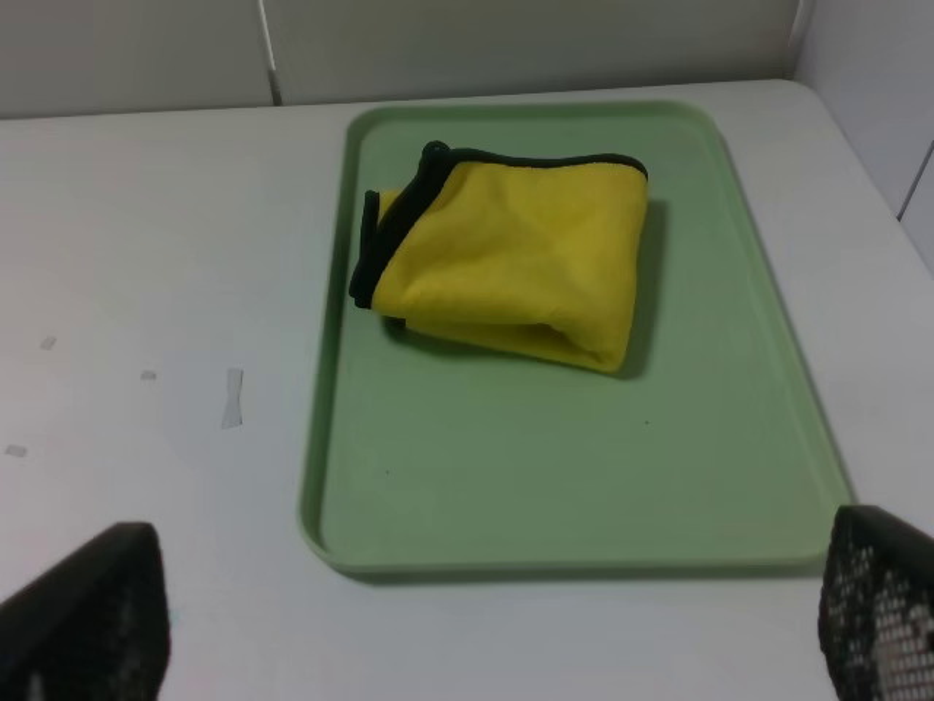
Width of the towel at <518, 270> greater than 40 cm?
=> no
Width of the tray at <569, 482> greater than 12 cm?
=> yes
